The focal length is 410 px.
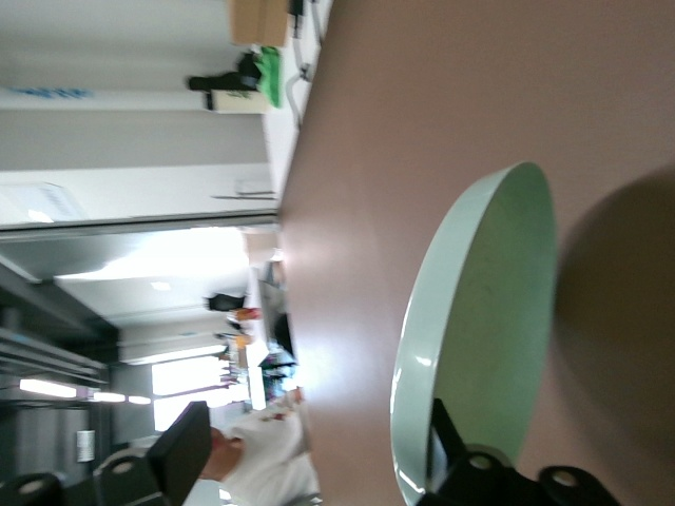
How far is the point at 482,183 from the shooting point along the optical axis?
182 mm

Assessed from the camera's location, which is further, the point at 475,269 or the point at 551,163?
the point at 551,163

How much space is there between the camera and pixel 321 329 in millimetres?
891

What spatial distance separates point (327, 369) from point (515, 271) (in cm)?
71.8

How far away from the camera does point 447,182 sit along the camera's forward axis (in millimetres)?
372

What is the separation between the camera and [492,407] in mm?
207

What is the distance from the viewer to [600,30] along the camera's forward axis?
21.8 cm

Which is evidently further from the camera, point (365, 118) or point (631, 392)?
point (365, 118)

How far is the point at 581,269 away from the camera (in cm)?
24.1

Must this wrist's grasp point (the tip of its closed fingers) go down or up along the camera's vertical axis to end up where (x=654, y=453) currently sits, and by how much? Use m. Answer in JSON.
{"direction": "down", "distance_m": 0.039}

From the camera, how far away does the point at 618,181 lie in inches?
8.47

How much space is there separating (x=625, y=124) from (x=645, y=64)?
1.10 inches

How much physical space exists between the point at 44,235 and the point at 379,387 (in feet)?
3.498

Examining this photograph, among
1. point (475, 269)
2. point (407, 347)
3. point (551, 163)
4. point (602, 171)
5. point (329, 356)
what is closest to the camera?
point (407, 347)

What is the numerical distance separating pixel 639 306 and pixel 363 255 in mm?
411

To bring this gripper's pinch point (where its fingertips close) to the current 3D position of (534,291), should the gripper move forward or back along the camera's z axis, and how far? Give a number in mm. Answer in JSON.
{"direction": "forward", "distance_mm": 53}

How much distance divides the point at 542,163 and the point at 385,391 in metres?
0.399

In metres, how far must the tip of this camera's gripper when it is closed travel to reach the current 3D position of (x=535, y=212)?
0.142

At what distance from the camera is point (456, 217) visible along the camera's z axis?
165 mm

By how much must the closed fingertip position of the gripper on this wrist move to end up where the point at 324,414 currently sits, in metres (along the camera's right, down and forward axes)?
(-0.028, 0.306, 0.789)

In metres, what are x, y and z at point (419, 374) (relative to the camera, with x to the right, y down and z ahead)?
(0.027, 0.040, 0.138)

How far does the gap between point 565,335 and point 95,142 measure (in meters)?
2.835

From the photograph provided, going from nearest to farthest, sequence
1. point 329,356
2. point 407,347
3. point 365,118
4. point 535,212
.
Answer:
point 407,347, point 535,212, point 365,118, point 329,356

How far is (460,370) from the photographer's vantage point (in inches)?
7.34

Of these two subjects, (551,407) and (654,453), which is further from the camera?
(551,407)

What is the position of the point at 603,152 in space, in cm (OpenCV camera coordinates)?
(14.4, -5.8, 22.2)

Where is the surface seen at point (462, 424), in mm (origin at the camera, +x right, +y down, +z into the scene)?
(57, 78, 190)
